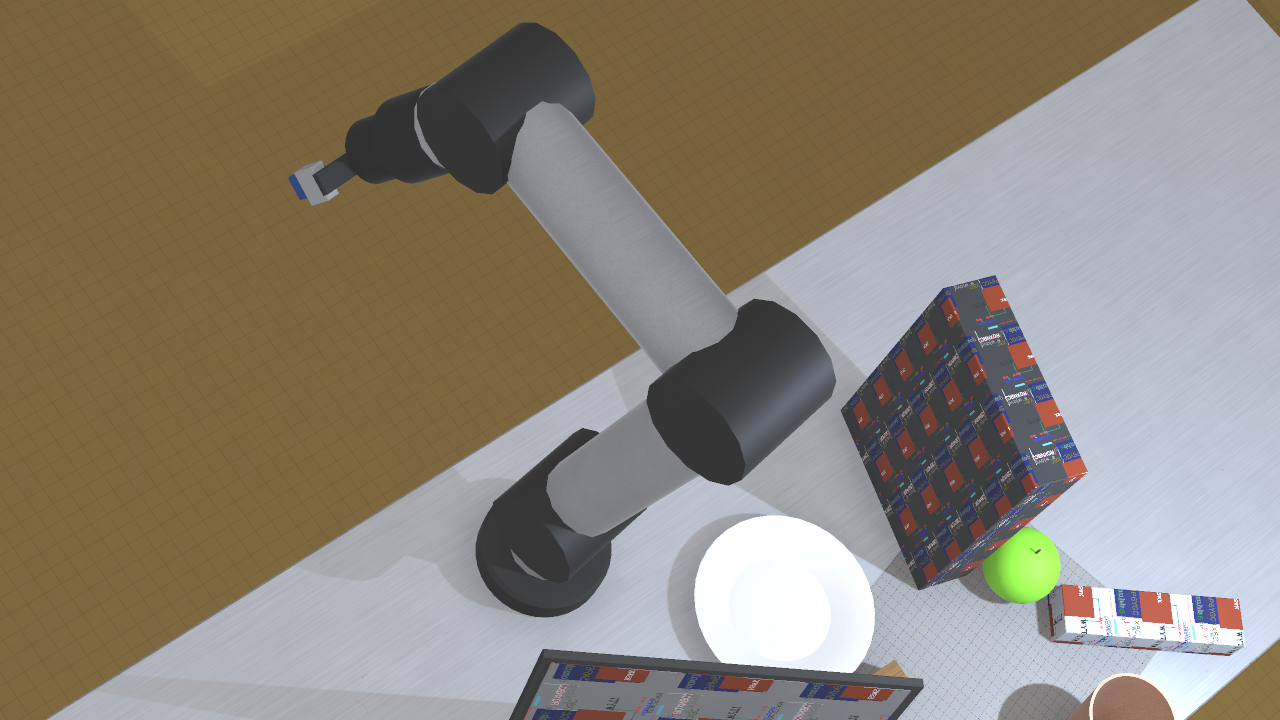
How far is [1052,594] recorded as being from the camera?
211.7 cm

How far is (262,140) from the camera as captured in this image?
293.9 cm

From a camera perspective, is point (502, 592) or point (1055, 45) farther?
point (1055, 45)

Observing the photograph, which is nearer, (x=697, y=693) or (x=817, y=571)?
(x=697, y=693)

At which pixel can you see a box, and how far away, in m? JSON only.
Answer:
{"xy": [961, 434], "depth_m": 1.944}

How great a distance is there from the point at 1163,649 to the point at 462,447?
1051 mm

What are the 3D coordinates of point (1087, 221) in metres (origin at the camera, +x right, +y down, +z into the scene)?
(0.504, -0.156, 2.347)

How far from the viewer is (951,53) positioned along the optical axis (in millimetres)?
3322

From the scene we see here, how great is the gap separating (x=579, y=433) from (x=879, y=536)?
384 mm

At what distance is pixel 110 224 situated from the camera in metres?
2.825

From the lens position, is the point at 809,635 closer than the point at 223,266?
Yes

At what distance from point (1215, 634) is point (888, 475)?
37.4cm

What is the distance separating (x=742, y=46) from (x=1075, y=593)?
136.4cm

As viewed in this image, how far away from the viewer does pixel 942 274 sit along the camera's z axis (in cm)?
226.6

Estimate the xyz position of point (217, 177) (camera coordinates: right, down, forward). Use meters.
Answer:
(-0.588, -0.254, 2.896)

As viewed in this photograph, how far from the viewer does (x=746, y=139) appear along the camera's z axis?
10.335ft

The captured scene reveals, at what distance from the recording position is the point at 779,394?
4.983 feet

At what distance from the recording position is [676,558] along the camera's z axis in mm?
2043
